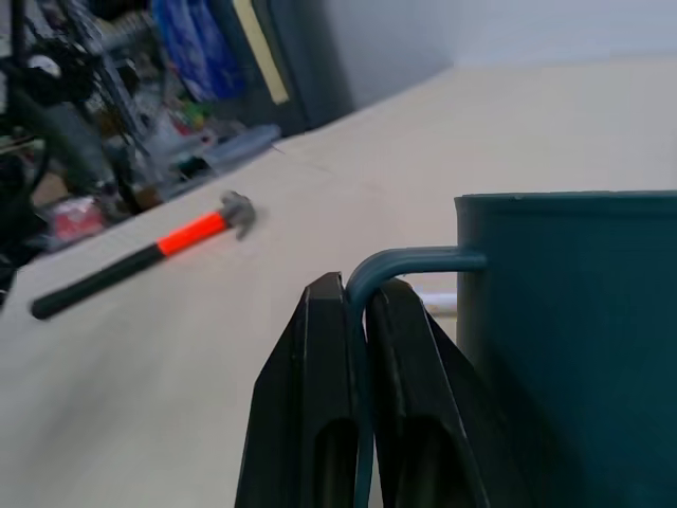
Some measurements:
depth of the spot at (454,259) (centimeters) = 8.1
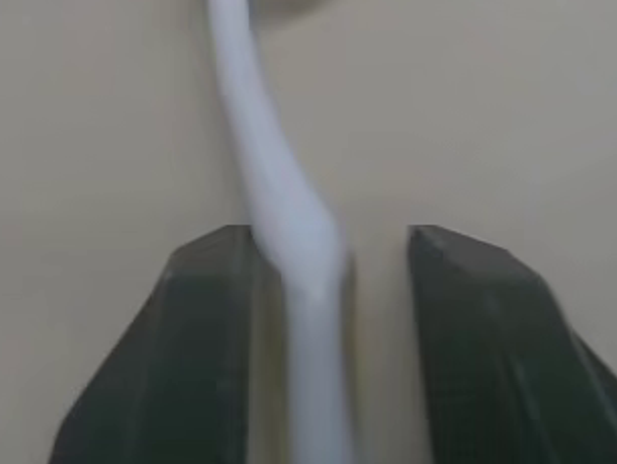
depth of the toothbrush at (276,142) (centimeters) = 10.4
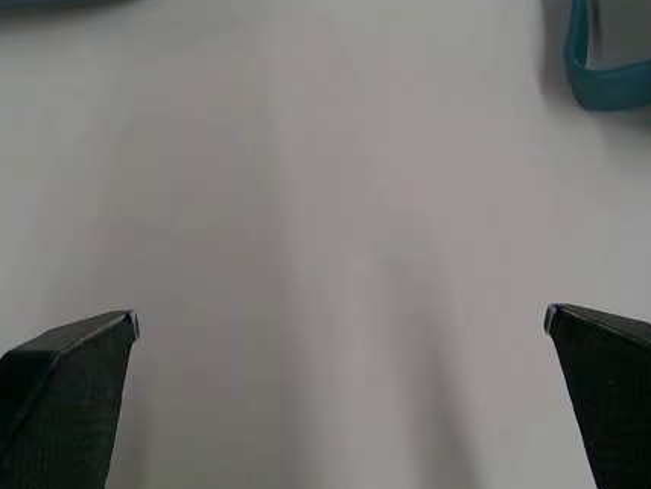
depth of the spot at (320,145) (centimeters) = 19.7
